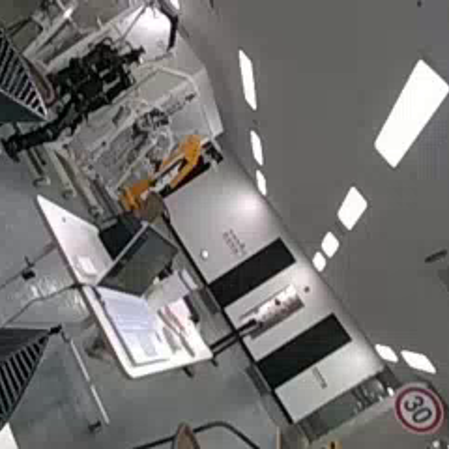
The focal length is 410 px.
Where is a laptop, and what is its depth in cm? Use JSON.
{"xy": [139, 264], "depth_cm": 126.6}
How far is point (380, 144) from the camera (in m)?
3.476
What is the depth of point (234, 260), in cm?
813.2
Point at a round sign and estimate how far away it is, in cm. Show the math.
Pixel: (418, 403)
Opposite edges: (395, 409), (442, 409)
Apparent size = 442 - 395 = 47 px
Actual size ≈ 46.3 cm
Depth = focal length × actual size / apparent size = 410 × 46.3 / 47 = 403.9 cm
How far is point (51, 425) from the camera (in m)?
1.790
